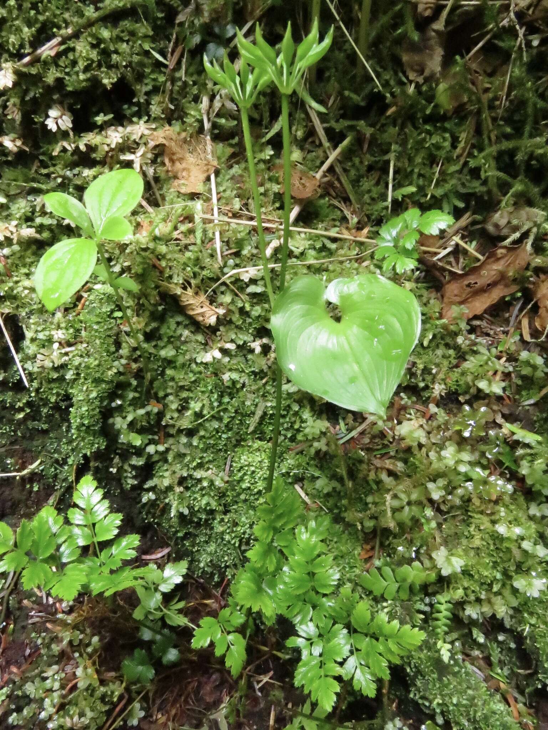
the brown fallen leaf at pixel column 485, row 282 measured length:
5.4 centimeters
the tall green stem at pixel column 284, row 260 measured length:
13.9 centimeters
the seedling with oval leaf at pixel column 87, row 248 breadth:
5.6 centimeters
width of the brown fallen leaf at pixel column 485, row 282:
2.1 centimeters
